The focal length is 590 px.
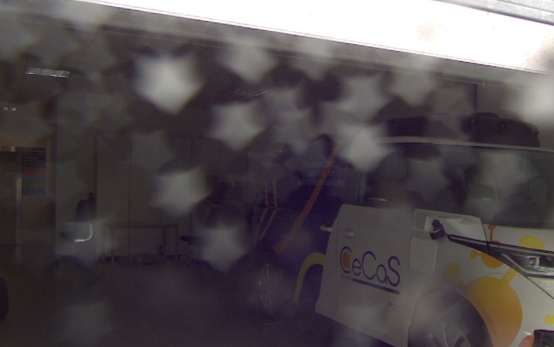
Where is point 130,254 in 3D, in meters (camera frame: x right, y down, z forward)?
(-2.66, 1.43, 11.01)

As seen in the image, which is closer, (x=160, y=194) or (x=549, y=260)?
(x=549, y=260)

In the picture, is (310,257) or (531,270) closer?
(531,270)

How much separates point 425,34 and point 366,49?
0.12m

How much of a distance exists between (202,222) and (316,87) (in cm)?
1007

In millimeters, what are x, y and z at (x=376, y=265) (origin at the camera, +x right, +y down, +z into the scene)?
(762, 675, 4483)

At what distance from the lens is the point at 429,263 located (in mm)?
3918

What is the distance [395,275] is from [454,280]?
66 cm

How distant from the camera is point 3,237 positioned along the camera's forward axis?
14260 mm

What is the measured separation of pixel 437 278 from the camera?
383cm

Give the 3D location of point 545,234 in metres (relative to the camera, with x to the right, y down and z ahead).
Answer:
(1.63, 0.35, 3.52)

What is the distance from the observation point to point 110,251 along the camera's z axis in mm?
11443

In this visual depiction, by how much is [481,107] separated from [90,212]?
11.2m

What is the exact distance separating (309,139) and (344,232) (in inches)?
155

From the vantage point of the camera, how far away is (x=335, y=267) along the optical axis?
508 cm

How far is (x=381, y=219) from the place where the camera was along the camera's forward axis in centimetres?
449

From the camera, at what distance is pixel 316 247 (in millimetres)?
5353

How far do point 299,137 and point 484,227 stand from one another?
9.44 ft

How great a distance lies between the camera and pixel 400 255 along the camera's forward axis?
167 inches

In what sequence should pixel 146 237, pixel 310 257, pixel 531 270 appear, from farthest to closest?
pixel 146 237
pixel 310 257
pixel 531 270

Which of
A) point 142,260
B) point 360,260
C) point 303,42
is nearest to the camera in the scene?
point 303,42

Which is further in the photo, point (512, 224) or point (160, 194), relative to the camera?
point (160, 194)

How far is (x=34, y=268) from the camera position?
14.3 meters
